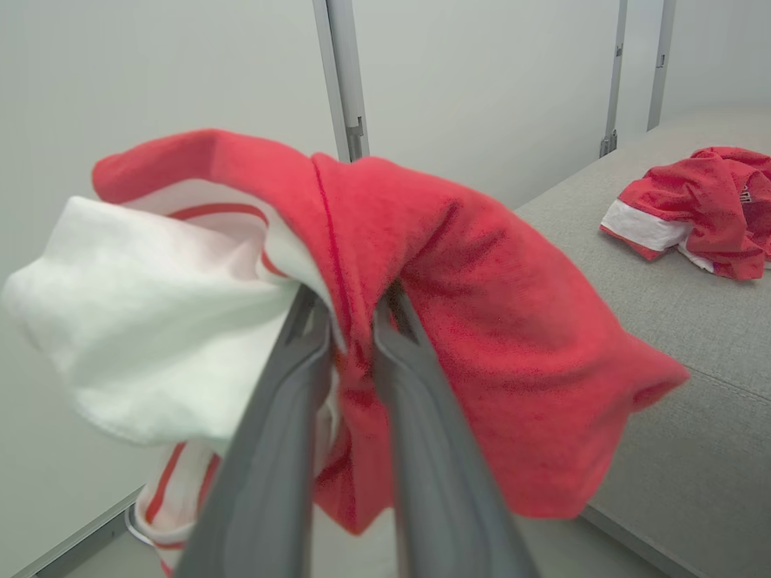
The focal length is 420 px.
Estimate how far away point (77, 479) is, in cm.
58.3
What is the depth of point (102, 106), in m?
0.49
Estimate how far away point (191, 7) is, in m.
0.53
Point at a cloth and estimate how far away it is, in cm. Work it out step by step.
Position in the image: (707, 206)
Opposite edges: (702, 267), (729, 147)
Apparent size = sqrt((729 - 702)**2 + (267 - 147)**2) = 123 px
True size ~ 12.5 cm
Depth = focal length * true size / apparent size = 420 * 12.5 / 123 = 42.7 cm
